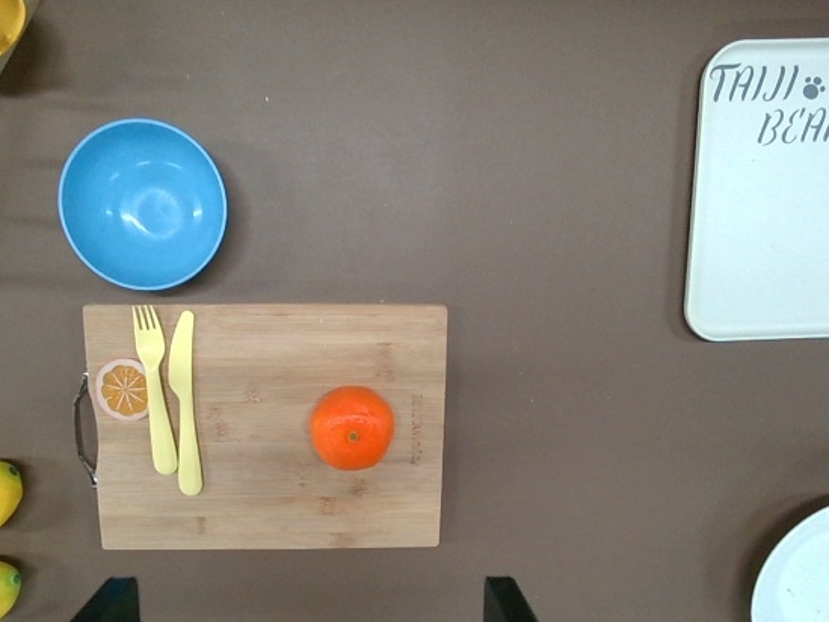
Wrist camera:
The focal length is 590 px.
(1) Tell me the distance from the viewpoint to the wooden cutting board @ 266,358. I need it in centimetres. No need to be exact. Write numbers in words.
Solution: fifty-three centimetres
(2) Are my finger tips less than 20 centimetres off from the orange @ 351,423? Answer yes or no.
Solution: no
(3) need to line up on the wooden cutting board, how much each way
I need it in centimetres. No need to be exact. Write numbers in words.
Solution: left seven centimetres and up four centimetres
